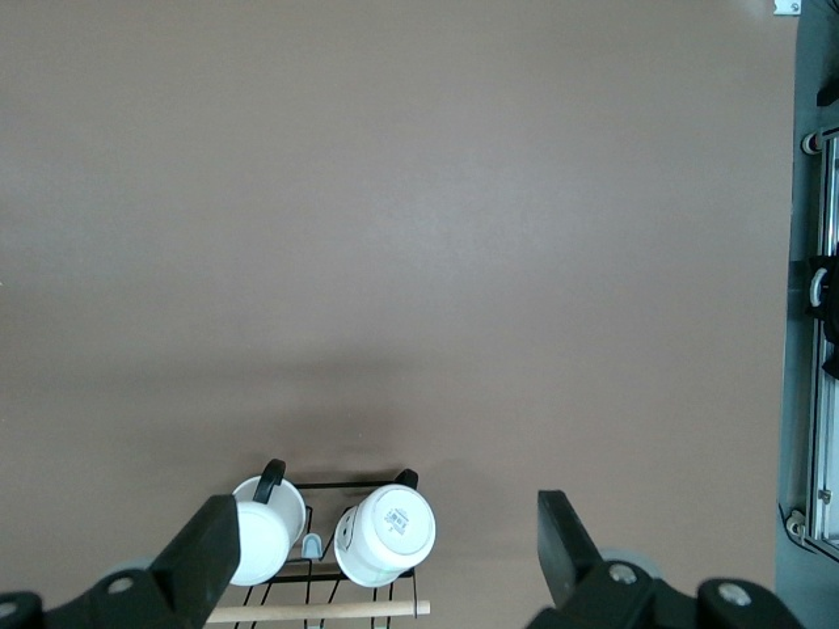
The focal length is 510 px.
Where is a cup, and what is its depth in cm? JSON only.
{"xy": [386, 533], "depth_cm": 53.0}
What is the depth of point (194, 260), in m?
0.637
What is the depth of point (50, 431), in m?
0.643
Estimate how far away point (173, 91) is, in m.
0.617
